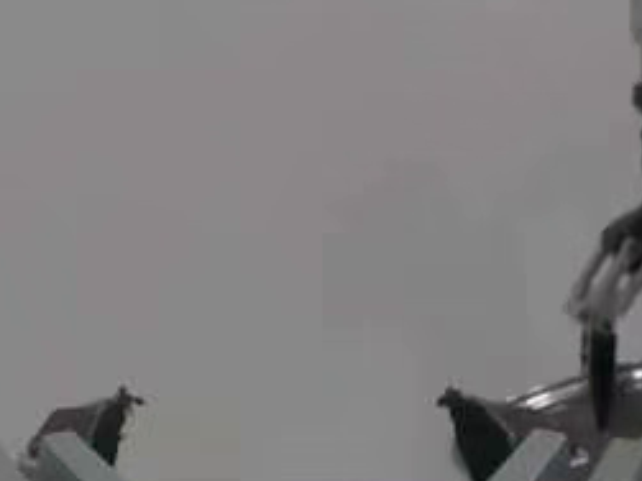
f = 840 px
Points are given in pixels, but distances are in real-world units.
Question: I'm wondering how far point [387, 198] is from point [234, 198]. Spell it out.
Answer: One hundred twenty-five millimetres

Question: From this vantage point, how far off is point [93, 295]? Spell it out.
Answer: Six hundred sixty-nine millimetres

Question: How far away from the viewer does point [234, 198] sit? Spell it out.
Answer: Six hundred seventy-seven millimetres

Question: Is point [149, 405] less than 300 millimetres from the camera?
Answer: No

